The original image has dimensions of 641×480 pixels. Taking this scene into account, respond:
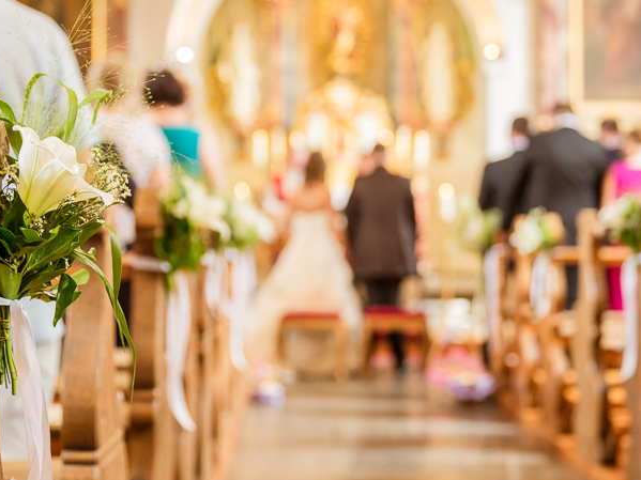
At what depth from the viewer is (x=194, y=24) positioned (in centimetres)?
1149

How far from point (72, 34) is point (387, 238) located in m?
6.54

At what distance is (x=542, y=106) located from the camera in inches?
434

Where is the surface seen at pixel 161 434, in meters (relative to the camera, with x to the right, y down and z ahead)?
(-0.46, 0.56, 2.60)

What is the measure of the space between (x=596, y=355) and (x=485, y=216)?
2881 millimetres

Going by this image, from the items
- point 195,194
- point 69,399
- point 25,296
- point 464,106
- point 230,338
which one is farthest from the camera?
point 464,106

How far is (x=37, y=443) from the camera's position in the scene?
4.53 feet

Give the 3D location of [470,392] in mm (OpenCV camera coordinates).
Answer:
(1026, 1048, 6273)

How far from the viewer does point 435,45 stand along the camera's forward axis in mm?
12816

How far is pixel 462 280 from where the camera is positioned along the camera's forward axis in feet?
39.4

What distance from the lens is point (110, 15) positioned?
34.8 feet

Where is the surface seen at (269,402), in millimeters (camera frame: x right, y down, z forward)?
(-358, 1130, 6327)

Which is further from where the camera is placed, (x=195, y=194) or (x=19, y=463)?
(x=195, y=194)

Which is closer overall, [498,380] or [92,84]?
[92,84]

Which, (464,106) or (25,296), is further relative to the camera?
(464,106)

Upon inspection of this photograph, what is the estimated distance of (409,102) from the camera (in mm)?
13076

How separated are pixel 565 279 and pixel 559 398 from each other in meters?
1.09

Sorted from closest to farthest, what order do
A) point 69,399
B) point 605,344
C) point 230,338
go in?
point 69,399 < point 605,344 < point 230,338

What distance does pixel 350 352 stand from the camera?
8.42m

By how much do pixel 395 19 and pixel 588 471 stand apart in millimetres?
9889

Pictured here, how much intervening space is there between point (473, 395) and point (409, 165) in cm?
670

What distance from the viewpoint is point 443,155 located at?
12.7 metres

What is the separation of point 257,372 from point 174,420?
4085 mm
